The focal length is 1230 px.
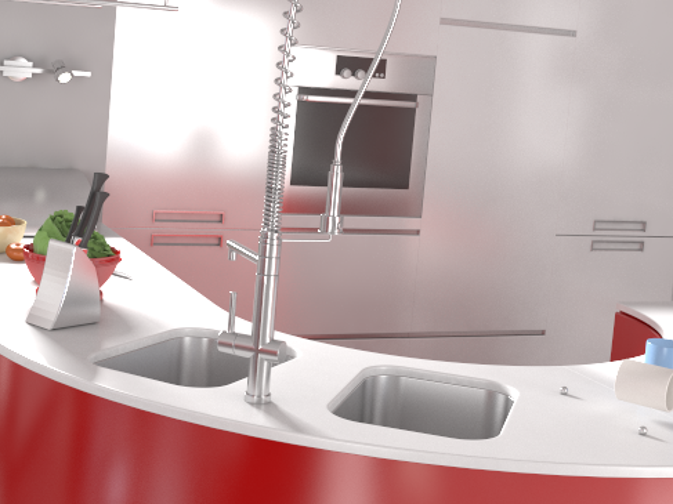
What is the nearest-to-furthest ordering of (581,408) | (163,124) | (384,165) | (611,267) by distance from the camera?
(581,408)
(163,124)
(384,165)
(611,267)

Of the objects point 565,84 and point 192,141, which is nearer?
point 192,141

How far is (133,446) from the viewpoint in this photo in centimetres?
221

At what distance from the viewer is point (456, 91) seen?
451 centimetres

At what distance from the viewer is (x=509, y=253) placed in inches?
186

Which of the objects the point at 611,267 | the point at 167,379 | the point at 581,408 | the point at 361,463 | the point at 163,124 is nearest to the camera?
the point at 361,463

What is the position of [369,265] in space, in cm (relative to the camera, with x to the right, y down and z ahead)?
(12, 5, 450)

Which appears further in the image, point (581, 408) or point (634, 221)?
point (634, 221)

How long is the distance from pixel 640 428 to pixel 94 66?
7.69 feet

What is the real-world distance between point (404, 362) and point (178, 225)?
1.73 meters

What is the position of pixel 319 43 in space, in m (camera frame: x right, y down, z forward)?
(-0.06, -0.73, 4.25)

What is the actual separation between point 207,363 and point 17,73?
1.54 metres

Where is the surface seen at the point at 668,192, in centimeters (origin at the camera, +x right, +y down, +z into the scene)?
(135, -24, 500)

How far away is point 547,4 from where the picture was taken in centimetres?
460

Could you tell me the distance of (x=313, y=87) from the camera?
427 centimetres

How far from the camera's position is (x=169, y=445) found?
2176 millimetres

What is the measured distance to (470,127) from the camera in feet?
15.0

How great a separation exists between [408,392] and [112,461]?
0.65 meters

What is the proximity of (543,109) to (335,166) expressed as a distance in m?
2.62

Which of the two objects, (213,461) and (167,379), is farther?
(167,379)

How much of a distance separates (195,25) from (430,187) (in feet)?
3.56

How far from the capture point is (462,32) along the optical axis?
14.7ft

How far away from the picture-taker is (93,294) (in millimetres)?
2672
